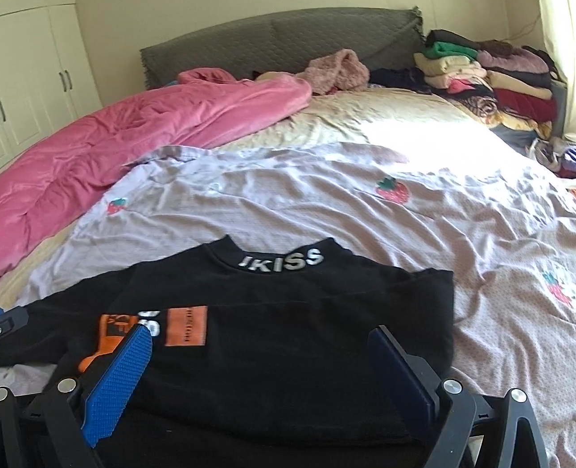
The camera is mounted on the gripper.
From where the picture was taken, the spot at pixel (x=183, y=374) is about 8.2 in away.
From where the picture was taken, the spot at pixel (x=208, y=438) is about 6.2 in away.
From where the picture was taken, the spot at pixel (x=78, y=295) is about 11.7 in away.
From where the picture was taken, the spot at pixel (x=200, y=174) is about 22.2 in away.
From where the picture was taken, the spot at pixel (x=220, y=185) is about 19.1 in away.
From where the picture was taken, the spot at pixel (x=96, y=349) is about 8.8 in away.
